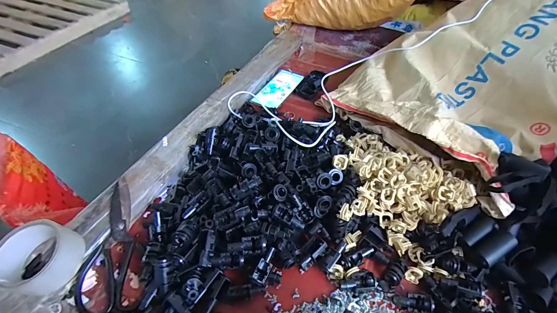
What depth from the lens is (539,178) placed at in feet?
1.354

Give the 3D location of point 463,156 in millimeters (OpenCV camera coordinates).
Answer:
(309, 0, 462)

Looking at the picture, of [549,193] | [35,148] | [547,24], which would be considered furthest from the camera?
[35,148]

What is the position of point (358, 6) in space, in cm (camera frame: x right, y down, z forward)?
(24.1, -44.7, 83.8)

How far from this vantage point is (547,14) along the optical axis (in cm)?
53.5

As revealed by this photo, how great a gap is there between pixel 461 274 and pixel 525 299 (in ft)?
0.293

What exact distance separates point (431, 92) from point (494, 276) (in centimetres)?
32.7

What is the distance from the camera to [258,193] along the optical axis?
47.5 centimetres

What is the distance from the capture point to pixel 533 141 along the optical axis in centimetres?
48.0

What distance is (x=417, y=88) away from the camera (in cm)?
56.0

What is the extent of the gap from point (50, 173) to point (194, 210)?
0.534 meters

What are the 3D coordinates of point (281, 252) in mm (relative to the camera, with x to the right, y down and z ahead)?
(7, 143, 436)

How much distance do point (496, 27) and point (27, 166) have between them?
1071 millimetres

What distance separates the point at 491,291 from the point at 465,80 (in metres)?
0.411

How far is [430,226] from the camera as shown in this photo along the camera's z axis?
1.458 ft

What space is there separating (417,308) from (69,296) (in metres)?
0.484

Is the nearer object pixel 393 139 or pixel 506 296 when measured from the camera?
pixel 506 296

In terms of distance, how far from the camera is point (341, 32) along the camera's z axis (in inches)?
38.43

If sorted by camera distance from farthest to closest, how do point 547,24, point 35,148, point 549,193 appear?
point 35,148, point 547,24, point 549,193

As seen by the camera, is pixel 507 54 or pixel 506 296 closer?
pixel 506 296

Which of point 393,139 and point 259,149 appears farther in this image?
point 393,139

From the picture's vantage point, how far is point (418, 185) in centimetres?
46.7

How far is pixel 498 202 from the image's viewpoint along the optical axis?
1.431 ft
